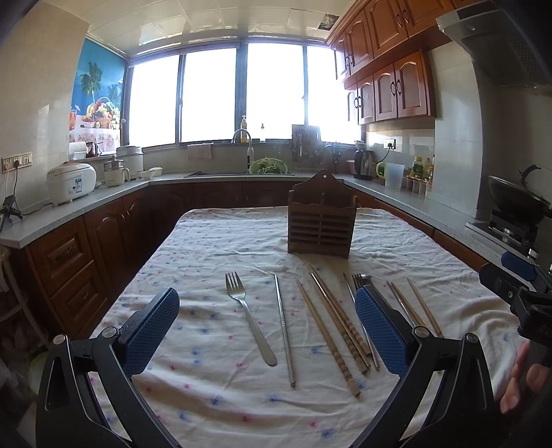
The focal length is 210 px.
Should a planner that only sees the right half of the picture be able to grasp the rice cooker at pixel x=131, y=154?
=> No
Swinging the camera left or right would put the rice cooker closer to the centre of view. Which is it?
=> Left
